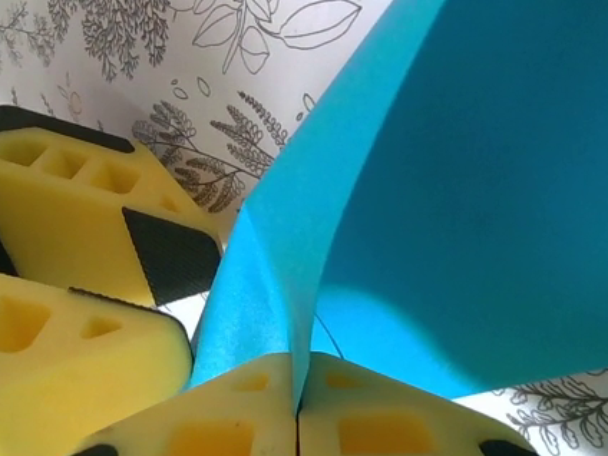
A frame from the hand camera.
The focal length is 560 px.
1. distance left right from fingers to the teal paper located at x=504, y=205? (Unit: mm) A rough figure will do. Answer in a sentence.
In the left-right direction, the teal paper is displaced from the claw by 30 mm right.
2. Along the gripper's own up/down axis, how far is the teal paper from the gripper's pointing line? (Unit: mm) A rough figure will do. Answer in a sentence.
Relative to where the jaws point in the wrist view, the teal paper is 32 mm up.
